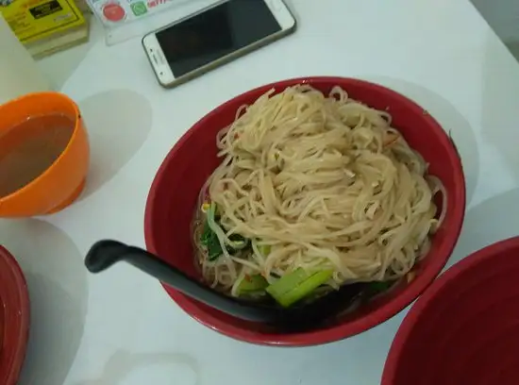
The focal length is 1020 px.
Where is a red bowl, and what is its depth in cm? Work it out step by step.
Pixel: (204, 159)
Endpoints: (144, 227), (464, 185)
Apparent span = √((464 − 144)² + (227 − 185)²) = 323 px
Physical span ≈ 23.2 cm
Depth = focal length × physical span / apparent span = 1020 × 23.2 / 323 = 73.3 cm
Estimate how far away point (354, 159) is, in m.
0.740
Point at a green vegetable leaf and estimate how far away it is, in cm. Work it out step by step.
Pixel: (297, 286)
Endpoints: (272, 295), (332, 272)
Apparent span = √((332 − 272)² + (295 − 272)²) = 64 px
Physical span ≈ 4.4 cm
Depth = focal length × physical span / apparent span = 1020 × 4.4 / 64 = 70.1 cm
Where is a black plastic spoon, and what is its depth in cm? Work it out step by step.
Pixel: (221, 300)
Endpoints: (87, 257), (349, 308)
Apparent span = √((349 − 87)² + (308 − 257)²) = 267 px
Physical span ≈ 17.3 cm
Depth = focal length × physical span / apparent span = 1020 × 17.3 / 267 = 66.1 cm
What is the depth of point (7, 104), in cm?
82.2
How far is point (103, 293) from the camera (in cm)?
77.5
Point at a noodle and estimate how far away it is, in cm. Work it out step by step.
Pixel: (316, 192)
Endpoints: (201, 194), (443, 191)
Apparent span = √((443 − 201)² + (194 − 191)²) = 242 px
Physical span ≈ 17.2 cm
Depth = focal length × physical span / apparent span = 1020 × 17.2 / 242 = 72.5 cm
